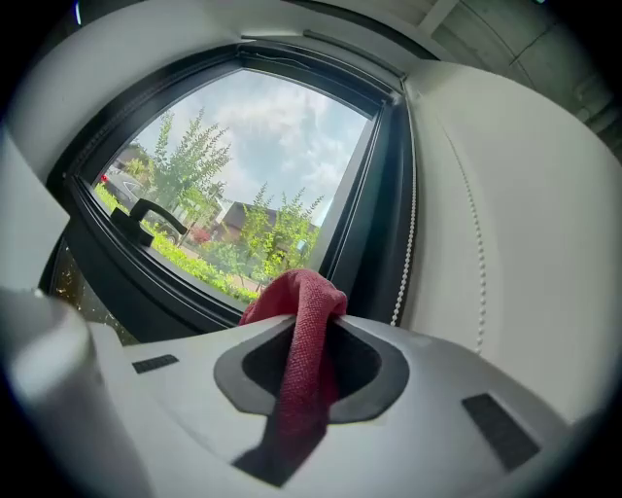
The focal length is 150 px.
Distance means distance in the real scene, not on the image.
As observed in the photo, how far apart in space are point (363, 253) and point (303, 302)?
12.0 cm

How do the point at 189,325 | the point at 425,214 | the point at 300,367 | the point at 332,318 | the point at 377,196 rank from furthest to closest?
the point at 377,196 → the point at 425,214 → the point at 189,325 → the point at 332,318 → the point at 300,367

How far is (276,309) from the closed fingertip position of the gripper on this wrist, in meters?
0.025

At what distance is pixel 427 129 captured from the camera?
208 millimetres

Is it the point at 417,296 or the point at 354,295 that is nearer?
the point at 417,296

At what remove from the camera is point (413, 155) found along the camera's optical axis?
0.215 metres

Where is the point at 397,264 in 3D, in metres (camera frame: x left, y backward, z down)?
(-0.094, -0.152, 0.022)

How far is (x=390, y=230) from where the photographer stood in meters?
0.177

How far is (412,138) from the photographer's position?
0.238m

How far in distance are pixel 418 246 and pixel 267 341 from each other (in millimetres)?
177

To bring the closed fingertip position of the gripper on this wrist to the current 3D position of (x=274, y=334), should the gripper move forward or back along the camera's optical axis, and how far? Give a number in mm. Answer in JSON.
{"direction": "back", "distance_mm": 34}

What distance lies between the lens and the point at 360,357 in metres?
0.069

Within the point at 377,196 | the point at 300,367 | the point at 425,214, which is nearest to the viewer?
the point at 300,367

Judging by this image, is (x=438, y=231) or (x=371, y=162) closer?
(x=438, y=231)

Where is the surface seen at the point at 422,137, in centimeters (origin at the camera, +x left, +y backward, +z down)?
(-22.1, -21.9, -21.8)

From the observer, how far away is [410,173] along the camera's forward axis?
0.201m

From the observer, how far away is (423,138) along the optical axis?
215 millimetres

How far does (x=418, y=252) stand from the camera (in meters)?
0.149

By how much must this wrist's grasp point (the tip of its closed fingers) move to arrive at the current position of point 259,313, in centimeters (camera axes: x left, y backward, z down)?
(3.9, -0.4, 0.4)

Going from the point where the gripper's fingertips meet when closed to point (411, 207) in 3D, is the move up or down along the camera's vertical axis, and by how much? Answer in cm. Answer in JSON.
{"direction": "up", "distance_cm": 10.4}

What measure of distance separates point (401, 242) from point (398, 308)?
0.077 meters

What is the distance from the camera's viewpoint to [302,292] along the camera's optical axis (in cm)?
10.0

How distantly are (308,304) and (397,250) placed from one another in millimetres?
125

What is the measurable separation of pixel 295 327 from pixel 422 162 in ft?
0.979

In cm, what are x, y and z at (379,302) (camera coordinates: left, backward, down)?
(-7.0, -14.3, 6.2)

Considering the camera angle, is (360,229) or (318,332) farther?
(360,229)

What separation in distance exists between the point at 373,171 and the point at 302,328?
26.0 cm
